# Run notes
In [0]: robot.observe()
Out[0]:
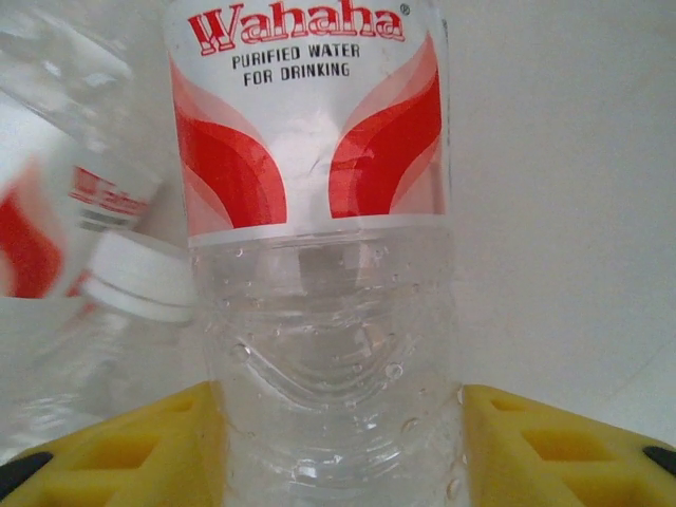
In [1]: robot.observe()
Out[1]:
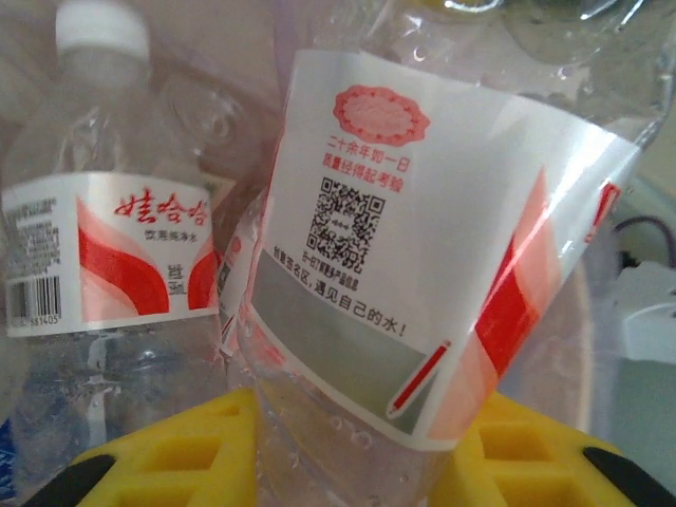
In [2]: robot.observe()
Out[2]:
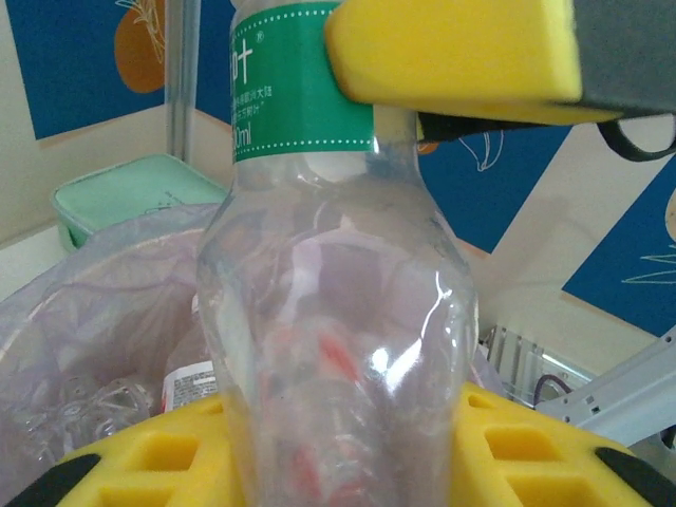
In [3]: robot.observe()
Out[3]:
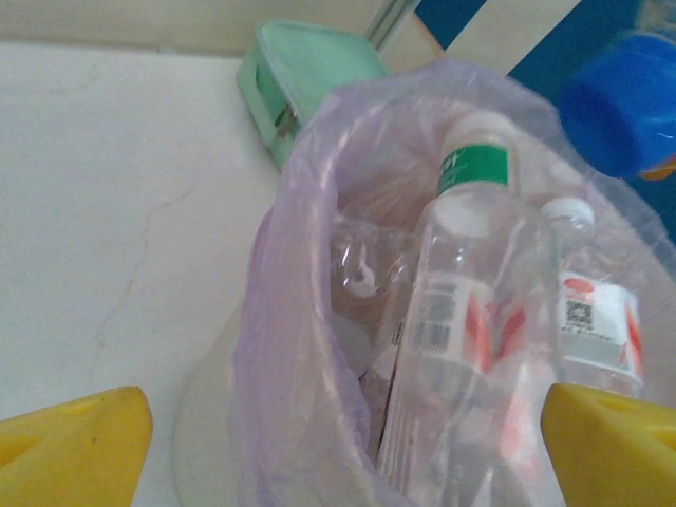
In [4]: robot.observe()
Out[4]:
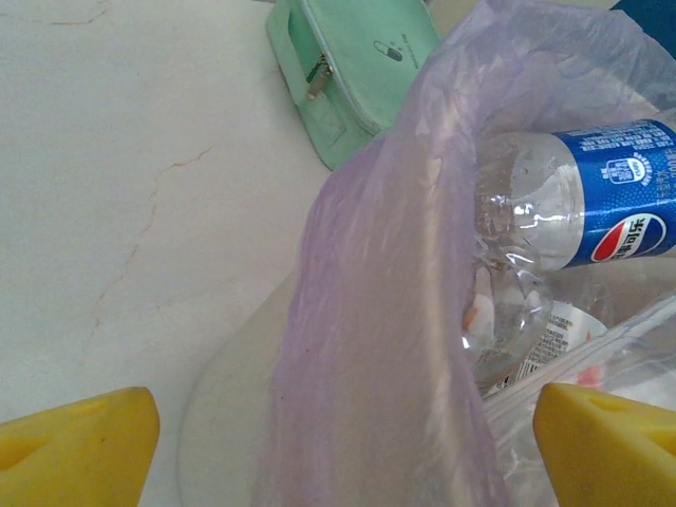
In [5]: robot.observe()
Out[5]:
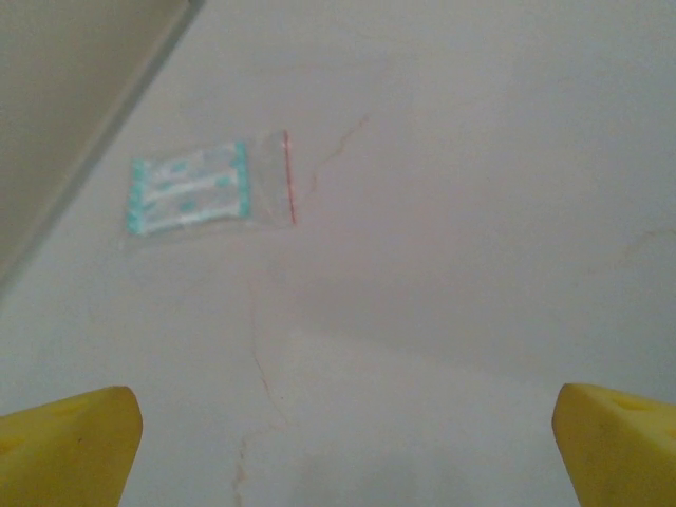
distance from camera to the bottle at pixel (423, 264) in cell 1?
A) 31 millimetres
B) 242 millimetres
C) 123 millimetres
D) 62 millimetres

D

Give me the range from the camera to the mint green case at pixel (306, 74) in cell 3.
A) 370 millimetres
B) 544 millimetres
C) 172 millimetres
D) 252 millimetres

B

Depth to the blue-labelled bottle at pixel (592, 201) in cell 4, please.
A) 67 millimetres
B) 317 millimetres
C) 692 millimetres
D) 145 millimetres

D

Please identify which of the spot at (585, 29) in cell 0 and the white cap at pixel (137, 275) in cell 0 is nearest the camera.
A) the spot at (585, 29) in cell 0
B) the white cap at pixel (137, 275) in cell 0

B

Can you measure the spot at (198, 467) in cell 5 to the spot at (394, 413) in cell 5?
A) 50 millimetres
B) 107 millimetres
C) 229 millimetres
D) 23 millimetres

B

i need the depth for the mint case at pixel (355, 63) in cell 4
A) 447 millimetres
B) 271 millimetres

A

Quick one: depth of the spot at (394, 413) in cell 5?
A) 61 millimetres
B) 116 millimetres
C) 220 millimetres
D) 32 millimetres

C

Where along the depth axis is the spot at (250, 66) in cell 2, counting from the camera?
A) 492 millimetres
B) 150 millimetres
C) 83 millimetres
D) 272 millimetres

C

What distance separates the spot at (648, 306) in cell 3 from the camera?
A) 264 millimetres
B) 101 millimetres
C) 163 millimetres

A

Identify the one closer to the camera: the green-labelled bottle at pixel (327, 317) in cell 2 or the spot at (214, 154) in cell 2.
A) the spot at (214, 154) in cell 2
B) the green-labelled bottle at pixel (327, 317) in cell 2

B

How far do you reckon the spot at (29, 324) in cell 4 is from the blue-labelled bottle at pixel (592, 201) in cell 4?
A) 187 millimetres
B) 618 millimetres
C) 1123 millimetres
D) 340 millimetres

D

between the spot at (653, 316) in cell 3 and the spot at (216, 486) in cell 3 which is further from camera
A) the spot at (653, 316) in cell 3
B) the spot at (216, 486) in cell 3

B

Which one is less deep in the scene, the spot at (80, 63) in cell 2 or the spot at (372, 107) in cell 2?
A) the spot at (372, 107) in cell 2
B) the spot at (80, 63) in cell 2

A

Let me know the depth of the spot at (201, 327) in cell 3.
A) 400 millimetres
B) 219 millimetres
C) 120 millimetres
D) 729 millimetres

A

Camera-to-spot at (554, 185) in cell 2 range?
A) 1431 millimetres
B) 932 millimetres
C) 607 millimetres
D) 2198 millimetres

C

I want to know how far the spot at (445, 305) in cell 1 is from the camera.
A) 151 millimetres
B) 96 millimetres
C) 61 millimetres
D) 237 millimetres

C

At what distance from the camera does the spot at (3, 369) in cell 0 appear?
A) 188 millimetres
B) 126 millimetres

B

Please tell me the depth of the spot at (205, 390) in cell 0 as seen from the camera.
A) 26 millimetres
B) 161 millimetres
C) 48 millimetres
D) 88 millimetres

D

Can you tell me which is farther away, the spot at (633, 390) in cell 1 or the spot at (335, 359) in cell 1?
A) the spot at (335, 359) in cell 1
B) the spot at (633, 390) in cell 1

B

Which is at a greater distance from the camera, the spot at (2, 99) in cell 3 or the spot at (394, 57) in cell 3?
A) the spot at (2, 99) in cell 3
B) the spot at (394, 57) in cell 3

B

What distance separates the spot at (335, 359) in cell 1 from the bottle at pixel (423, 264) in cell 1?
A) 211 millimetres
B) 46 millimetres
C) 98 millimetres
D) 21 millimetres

D

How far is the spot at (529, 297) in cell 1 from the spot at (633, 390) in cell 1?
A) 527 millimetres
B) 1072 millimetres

A

